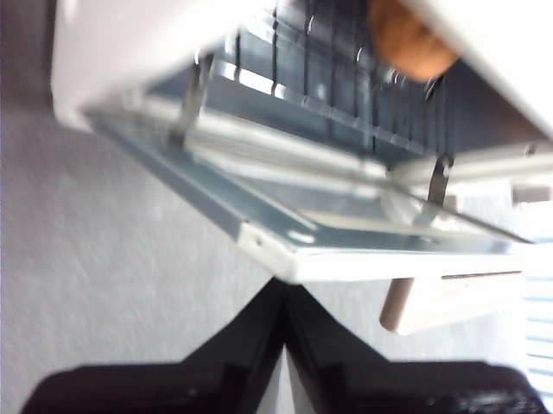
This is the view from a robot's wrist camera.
Question: How much further from the lens than point x=244, y=354 is point x=39, y=184?
Answer: 13.4 cm

Question: Distance from point x=39, y=184 to point x=146, y=306?
Answer: 9.6 cm

Question: which one closer to camera, point x=263, y=324 or point x=143, y=125?
Answer: point x=263, y=324

Question: what is distance between point x=143, y=125 and point x=69, y=193
Answer: 6.6 cm

Question: Find the distance between point x=64, y=44 and the camera.
Answer: 18.6 cm

Question: What's the distance to point x=146, y=306 from the camera position?
Answer: 25.0 cm

